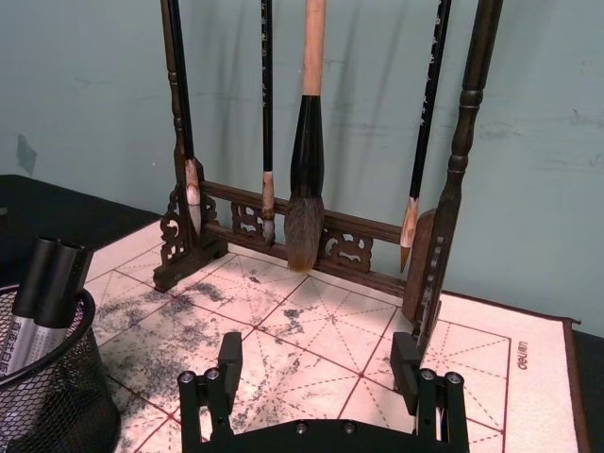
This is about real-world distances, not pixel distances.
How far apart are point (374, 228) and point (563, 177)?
17.3 centimetres

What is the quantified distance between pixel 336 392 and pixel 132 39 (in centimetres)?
48.6

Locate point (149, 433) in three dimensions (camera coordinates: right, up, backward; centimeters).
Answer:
(-9.9, -13.7, -24.3)

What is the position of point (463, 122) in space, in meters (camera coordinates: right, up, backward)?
(0.103, 0.065, -0.231)

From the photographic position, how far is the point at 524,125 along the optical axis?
12.36 inches

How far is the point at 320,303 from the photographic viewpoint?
0.369 m

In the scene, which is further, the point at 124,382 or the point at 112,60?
the point at 112,60

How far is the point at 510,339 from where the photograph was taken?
0.324 m

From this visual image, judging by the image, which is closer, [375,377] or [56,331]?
[56,331]

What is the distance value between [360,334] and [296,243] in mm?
105

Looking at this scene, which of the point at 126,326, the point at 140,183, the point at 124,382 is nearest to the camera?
the point at 124,382

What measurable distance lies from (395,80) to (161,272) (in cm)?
29.8

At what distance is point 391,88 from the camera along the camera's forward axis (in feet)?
1.156

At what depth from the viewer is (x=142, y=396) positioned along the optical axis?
269mm

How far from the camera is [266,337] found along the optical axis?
32.5 cm

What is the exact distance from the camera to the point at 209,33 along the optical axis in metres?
0.422

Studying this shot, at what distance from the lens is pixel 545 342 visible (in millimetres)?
318

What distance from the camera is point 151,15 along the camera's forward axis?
0.452 meters

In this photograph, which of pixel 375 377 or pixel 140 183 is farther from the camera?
pixel 140 183

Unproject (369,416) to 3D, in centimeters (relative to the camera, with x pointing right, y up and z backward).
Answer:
(4.8, -13.2, -25.7)

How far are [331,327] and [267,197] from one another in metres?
0.131

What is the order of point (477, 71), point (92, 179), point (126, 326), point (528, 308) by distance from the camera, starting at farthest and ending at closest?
1. point (92, 179)
2. point (528, 308)
3. point (126, 326)
4. point (477, 71)

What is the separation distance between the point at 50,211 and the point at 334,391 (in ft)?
1.705
